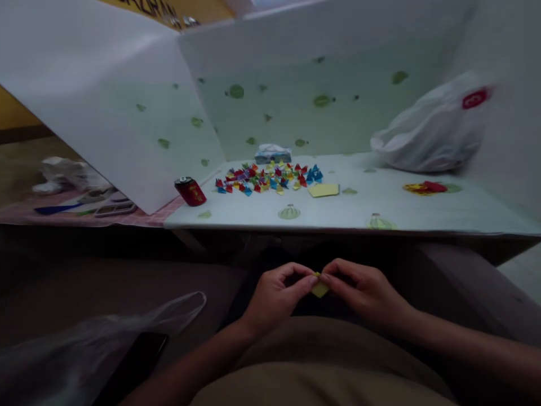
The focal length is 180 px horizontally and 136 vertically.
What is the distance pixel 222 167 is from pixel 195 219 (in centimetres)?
48.8

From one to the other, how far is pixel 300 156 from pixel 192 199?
0.58 meters

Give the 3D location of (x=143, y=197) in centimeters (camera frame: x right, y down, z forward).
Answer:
(-40.5, -2.1, 56.0)

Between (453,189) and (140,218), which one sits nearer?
(453,189)

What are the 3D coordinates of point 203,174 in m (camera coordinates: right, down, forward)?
(-0.307, -0.173, 0.805)

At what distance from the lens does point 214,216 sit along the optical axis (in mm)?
521

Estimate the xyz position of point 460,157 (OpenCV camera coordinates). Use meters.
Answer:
(0.550, -0.174, 0.510)

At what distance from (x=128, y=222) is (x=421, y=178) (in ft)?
3.08

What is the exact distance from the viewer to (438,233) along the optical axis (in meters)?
0.36

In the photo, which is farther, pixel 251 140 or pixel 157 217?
pixel 251 140

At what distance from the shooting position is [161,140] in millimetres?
598

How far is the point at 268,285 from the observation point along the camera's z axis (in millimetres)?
234

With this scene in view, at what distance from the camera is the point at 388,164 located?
2.125 ft

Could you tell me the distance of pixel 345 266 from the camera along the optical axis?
9.11 inches

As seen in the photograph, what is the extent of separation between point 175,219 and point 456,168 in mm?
899

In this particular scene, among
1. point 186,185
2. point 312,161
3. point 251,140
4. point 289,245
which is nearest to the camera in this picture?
point 186,185

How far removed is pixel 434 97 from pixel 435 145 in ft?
0.61

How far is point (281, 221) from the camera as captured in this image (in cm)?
46.4

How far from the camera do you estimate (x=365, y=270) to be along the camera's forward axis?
219 mm

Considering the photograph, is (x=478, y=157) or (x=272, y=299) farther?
(x=478, y=157)

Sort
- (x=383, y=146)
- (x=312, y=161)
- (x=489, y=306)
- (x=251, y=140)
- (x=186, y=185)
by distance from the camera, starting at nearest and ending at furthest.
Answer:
(x=489, y=306)
(x=186, y=185)
(x=383, y=146)
(x=312, y=161)
(x=251, y=140)

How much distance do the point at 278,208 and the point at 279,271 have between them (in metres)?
0.28

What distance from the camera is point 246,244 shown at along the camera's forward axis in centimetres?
122.5
